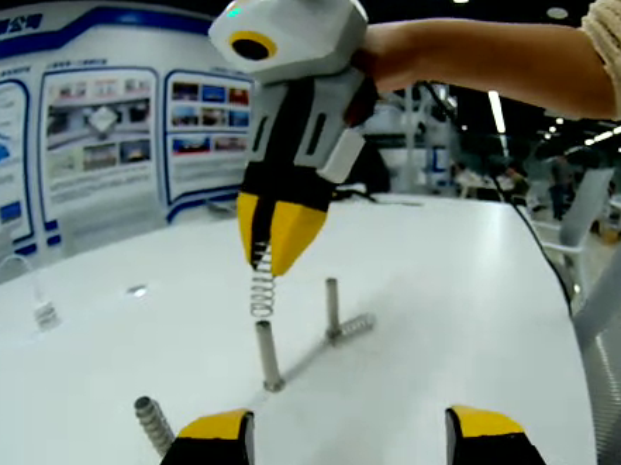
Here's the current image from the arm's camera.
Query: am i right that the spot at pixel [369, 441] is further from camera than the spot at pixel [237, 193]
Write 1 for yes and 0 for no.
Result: 0
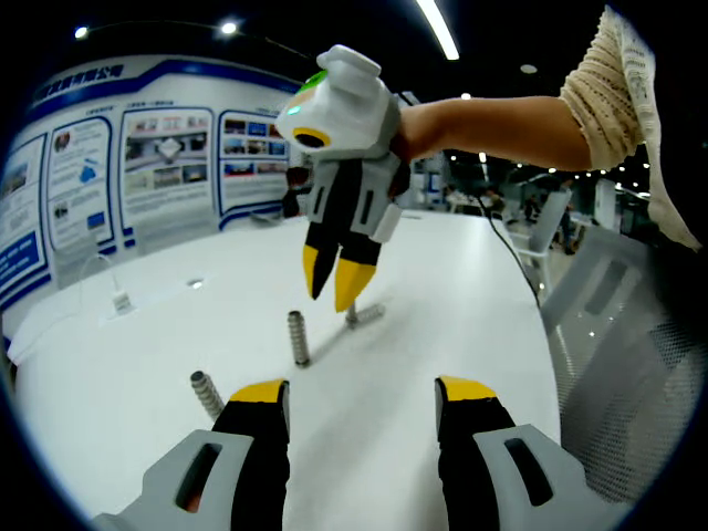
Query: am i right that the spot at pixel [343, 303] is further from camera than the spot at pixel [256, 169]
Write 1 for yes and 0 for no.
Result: 0
